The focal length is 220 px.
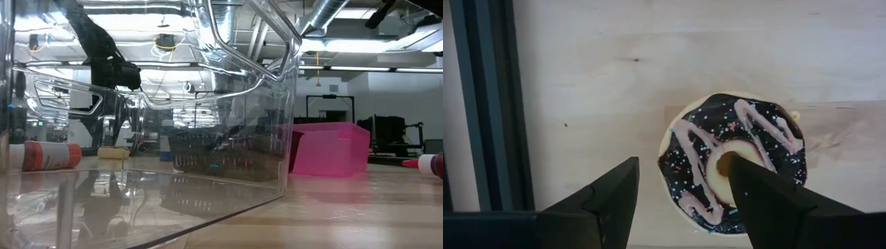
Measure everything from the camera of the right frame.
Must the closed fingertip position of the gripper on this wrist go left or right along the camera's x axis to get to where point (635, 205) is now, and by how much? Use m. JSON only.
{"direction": "left", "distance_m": 0.023}

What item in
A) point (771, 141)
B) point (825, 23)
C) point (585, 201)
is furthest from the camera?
point (825, 23)

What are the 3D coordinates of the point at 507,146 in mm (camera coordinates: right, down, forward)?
(-98, 12, 137)

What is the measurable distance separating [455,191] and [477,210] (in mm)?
19

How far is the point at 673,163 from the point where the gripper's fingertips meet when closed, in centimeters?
1.4

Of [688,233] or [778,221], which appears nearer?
[778,221]

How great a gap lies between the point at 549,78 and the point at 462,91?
0.05 metres

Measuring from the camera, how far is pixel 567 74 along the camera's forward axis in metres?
0.14

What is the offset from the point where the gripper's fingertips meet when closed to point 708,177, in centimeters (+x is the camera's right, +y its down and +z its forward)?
(1.3, 0.9, 1.4)

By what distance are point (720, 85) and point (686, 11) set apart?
51mm

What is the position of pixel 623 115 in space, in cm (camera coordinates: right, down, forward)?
(-2.8, -0.7, 14.8)

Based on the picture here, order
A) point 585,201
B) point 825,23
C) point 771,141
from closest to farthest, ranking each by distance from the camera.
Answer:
point 585,201 < point 771,141 < point 825,23

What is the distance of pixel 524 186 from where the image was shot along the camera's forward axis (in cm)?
14.8

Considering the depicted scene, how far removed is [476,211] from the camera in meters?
0.16

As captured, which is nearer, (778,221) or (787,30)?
(778,221)

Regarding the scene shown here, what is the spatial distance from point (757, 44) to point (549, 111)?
0.467 feet

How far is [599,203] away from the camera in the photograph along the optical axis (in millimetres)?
62

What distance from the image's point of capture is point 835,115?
0.15 m

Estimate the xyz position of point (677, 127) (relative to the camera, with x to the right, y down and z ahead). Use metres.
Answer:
(0.006, 0.000, 0.123)

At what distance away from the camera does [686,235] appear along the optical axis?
0.523 feet

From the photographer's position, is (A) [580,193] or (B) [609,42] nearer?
(A) [580,193]

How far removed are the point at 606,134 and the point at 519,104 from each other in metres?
0.06

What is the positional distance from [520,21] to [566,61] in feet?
0.12

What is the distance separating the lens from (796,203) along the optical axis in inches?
2.41

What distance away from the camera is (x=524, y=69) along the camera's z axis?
0.474 feet

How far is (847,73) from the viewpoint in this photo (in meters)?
0.15

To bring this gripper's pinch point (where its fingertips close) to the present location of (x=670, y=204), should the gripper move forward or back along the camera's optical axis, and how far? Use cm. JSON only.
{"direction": "forward", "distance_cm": 4.7}
